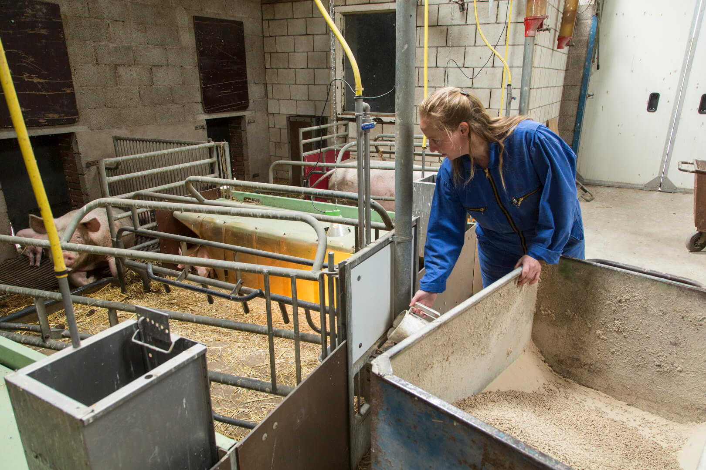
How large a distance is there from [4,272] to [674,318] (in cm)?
503

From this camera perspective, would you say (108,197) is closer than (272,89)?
Yes

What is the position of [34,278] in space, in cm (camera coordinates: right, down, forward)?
(-285, 39, 389)

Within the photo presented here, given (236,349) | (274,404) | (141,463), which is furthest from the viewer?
(236,349)

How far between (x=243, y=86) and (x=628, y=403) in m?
7.08

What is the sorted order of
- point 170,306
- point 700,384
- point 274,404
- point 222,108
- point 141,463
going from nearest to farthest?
point 141,463
point 700,384
point 274,404
point 170,306
point 222,108

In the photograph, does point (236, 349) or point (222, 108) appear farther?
point (222, 108)

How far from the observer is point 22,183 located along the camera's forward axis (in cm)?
510

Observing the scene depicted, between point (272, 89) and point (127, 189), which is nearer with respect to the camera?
point (127, 189)

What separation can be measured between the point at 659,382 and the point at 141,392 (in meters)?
1.82

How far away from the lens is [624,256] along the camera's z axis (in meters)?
4.37

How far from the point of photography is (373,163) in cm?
362

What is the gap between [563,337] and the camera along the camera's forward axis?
192 cm

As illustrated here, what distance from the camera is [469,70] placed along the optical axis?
5.45 m

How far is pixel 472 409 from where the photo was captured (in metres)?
1.49

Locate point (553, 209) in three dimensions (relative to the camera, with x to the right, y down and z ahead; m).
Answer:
(0.78, -0.10, 1.69)

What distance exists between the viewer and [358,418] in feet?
6.28

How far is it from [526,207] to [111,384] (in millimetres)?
1549

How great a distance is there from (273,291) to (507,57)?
3.74m

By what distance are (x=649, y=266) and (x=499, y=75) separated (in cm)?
272

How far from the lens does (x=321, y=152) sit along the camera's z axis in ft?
16.2

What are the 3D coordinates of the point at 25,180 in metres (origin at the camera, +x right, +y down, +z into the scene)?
(-3.86, -0.64, 5.12)

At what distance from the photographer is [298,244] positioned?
3.16 meters
